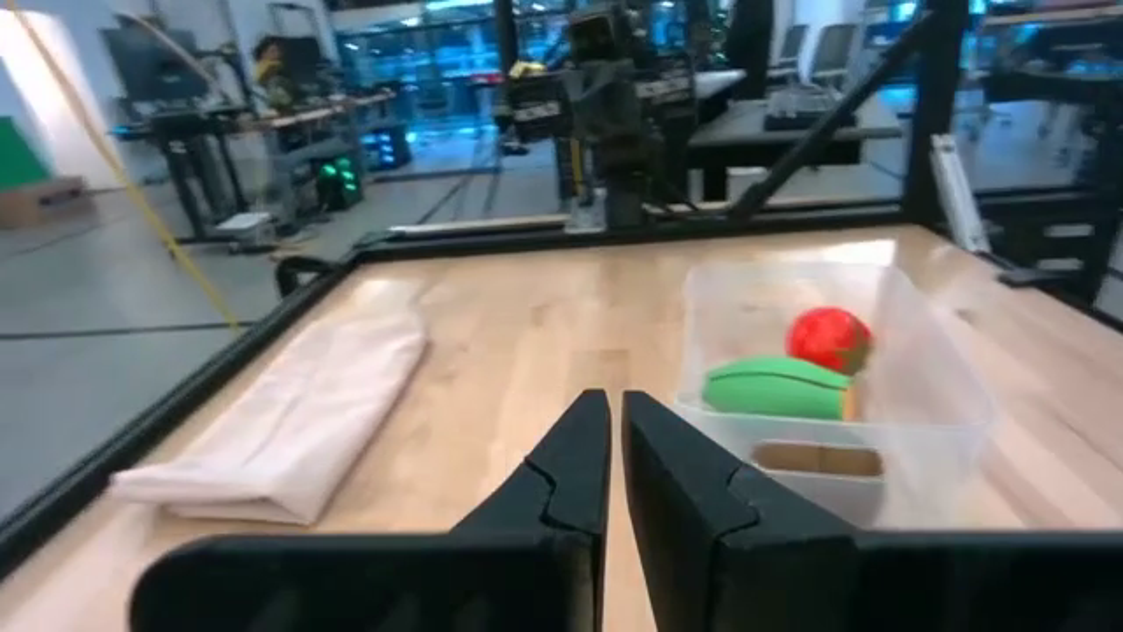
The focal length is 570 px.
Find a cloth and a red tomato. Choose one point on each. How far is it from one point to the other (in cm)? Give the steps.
Cloth: pixel (258, 471), depth ≈ 34.5 cm
Red tomato: pixel (829, 334), depth ≈ 36.3 cm
Gap across the image ≈ 36.6 cm
Depth gap = 36.3 - 34.5 = 1.8 cm
Straight-line distance = sqrt(gap across the image^2 + depth gap^2) = sqrt(36.6^2 + 1.8^2) = 36.6 cm
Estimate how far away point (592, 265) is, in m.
0.667
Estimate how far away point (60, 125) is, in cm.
489.2
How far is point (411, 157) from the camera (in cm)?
462.4
